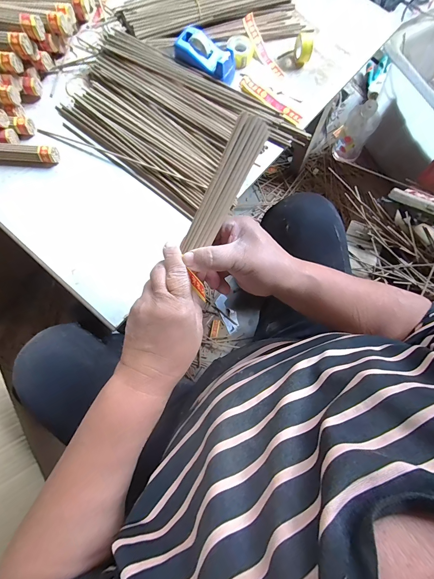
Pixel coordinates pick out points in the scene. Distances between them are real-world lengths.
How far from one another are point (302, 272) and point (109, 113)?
43.4 centimetres

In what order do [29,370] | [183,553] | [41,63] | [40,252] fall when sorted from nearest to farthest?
1. [183,553]
2. [29,370]
3. [40,252]
4. [41,63]

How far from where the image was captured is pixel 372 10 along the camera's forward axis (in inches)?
21.90

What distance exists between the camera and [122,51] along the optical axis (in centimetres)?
46.2

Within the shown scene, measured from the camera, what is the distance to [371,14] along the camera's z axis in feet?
1.81

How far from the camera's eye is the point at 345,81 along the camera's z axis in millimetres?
494

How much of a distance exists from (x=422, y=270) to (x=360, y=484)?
62.1 cm

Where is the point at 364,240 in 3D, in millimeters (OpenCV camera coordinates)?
(352, -117, 660)

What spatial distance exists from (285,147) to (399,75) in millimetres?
506

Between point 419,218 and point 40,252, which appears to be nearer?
point 40,252

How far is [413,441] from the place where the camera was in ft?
0.51

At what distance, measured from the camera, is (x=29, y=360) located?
364 mm

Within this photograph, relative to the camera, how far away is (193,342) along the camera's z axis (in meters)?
0.26

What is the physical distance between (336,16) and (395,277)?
53.3 centimetres

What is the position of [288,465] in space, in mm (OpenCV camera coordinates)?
(44, 107, 168)

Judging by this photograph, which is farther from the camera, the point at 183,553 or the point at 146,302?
the point at 146,302

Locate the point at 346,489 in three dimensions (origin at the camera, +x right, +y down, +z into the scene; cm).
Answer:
(6.6, 10.2, 14.1)

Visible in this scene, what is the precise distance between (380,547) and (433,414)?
73 millimetres

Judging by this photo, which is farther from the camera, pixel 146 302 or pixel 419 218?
pixel 419 218

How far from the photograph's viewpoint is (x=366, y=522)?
12.9 cm

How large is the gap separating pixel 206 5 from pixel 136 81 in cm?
19.8

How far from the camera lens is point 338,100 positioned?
0.90 metres

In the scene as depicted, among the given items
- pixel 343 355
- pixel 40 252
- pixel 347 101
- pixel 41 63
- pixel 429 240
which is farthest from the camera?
pixel 347 101
